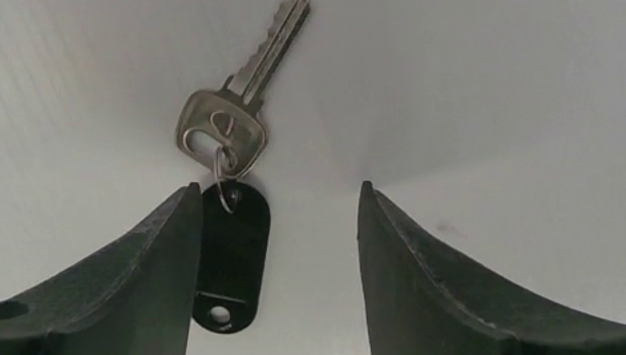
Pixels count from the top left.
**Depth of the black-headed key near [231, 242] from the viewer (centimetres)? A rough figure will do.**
17 cm

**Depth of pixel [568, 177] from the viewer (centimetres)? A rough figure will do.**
16 cm

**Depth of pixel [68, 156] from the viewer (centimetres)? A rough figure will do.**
17 cm

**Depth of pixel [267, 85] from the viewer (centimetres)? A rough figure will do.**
15 cm

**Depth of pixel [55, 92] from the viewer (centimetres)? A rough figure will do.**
16 cm

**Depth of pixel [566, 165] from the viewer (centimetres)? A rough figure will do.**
16 cm

